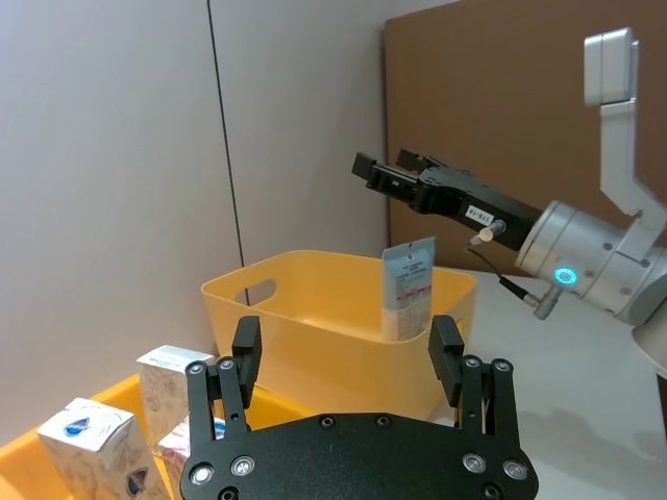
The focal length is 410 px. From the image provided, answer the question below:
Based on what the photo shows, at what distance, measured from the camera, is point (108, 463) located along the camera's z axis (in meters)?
0.271

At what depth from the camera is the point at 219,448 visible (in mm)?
126

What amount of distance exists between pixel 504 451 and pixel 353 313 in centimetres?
49.1

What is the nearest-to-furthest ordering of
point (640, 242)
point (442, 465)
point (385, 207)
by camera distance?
point (442, 465) → point (640, 242) → point (385, 207)

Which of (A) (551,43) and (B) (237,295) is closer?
(B) (237,295)

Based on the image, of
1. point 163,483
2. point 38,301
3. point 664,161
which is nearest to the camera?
point 163,483

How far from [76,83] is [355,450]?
42.9cm

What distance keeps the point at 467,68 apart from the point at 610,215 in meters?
0.359

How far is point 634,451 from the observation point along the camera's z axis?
1.225 ft

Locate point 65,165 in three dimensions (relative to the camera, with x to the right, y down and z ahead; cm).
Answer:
(-25.6, -8.3, 38.9)

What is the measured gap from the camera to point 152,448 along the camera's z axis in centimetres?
38.9

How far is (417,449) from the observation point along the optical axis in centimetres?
12.5

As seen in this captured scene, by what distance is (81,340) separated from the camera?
42.1 centimetres

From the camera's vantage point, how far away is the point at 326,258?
24.49 inches

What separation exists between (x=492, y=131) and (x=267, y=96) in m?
0.421

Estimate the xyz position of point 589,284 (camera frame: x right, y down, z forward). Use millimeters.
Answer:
(174, 22, 275)

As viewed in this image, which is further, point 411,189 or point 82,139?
point 82,139

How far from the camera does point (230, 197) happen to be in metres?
0.567

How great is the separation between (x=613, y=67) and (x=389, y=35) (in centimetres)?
66.4

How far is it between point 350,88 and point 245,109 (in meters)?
0.284

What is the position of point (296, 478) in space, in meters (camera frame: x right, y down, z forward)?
(-0.010, 0.065, 0.117)

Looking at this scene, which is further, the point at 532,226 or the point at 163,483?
the point at 163,483

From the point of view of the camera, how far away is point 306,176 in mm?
700
